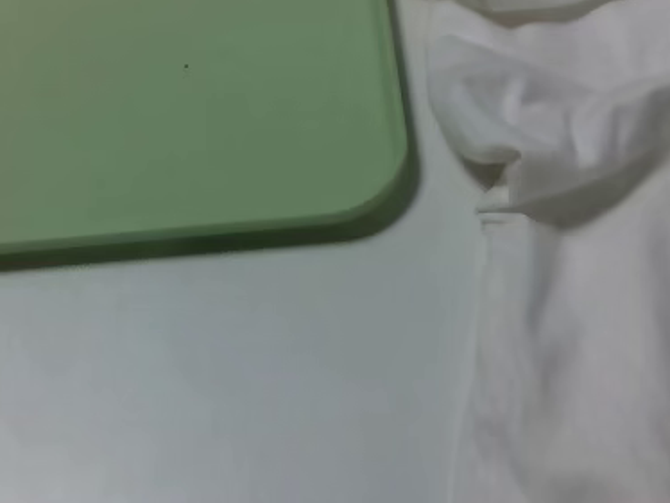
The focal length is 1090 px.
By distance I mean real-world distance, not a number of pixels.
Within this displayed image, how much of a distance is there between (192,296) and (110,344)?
34mm

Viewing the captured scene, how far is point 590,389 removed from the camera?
0.374 metres

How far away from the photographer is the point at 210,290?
0.397 meters

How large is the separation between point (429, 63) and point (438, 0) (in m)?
0.036

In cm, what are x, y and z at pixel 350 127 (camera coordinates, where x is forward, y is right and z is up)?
(42.9, 0.6, 4.9)

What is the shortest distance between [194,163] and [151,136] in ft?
0.076

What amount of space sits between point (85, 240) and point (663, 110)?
22.2cm

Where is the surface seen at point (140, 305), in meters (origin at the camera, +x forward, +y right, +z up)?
(0.395, -0.071, -0.020)

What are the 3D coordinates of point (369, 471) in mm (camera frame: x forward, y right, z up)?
(362, 11, -72)

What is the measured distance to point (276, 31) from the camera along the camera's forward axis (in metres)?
0.456

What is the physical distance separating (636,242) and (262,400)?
146mm

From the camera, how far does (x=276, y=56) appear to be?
0.449m

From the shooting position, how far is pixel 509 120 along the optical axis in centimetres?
41.9

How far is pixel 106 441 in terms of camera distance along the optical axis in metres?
0.370

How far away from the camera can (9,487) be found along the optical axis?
36.2 cm

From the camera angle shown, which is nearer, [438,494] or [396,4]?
[438,494]

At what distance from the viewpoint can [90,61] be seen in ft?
1.482

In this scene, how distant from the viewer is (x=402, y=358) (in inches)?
15.02

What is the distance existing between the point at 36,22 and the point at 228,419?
0.671 ft
